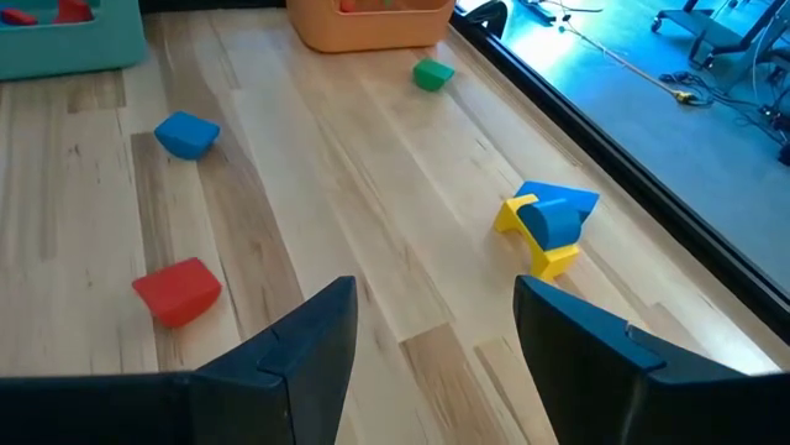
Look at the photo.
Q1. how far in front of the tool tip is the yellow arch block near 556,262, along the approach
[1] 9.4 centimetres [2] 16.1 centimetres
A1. 2

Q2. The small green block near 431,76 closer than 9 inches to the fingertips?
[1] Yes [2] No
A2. 2

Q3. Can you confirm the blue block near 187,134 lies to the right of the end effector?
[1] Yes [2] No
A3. 2

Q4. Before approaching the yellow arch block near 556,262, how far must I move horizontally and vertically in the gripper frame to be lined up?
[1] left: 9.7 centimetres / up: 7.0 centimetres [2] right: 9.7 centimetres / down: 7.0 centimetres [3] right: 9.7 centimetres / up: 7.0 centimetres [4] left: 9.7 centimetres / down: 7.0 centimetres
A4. 2

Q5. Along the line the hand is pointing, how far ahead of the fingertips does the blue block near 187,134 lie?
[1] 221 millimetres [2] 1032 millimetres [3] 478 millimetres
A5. 1

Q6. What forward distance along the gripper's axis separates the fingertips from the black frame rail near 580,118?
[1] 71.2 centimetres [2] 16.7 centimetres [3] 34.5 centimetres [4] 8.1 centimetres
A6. 3

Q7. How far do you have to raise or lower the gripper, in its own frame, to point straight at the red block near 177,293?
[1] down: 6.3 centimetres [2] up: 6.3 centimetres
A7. 1

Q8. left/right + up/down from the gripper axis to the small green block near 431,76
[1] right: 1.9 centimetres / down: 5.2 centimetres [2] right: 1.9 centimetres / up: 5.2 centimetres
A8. 2

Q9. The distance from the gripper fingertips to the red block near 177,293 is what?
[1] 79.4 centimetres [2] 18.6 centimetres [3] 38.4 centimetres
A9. 2

